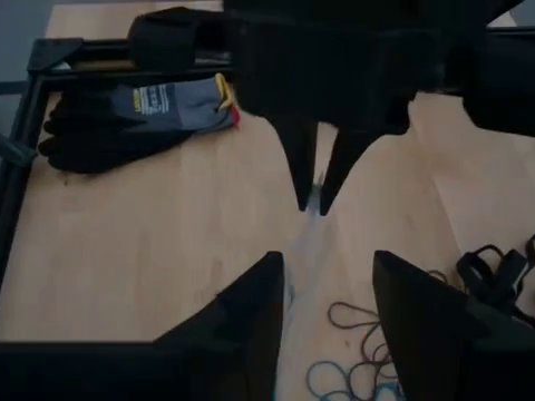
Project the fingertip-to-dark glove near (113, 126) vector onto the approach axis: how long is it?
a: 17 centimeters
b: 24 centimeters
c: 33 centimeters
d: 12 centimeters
c: 33 centimeters
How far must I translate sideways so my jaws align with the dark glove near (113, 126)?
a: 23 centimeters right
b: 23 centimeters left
b: 23 centimeters left
